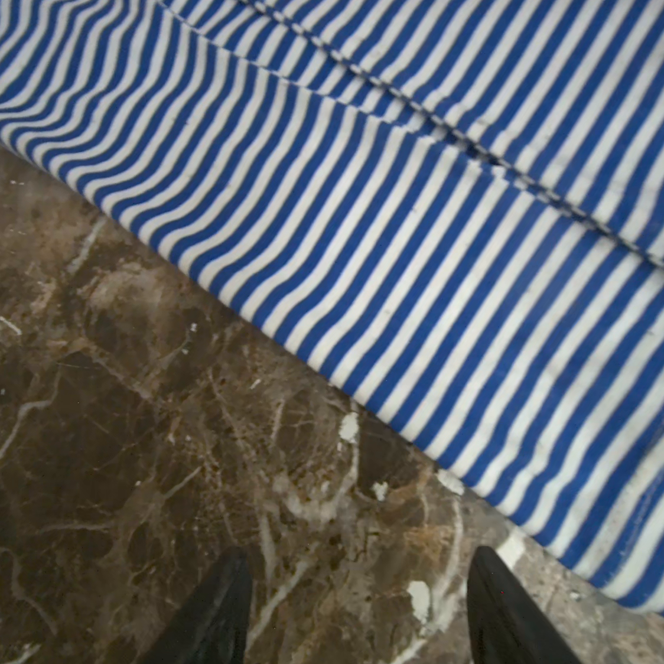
For the next grasp on the striped cloth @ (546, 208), shift left or shift right?
Right.
How far away along the pointing direction is the striped cloth from the gripper fingertips in inches? Round it.
3 inches.
Camera frame question: should the TCP go up or down to point at the striped cloth?
Up.
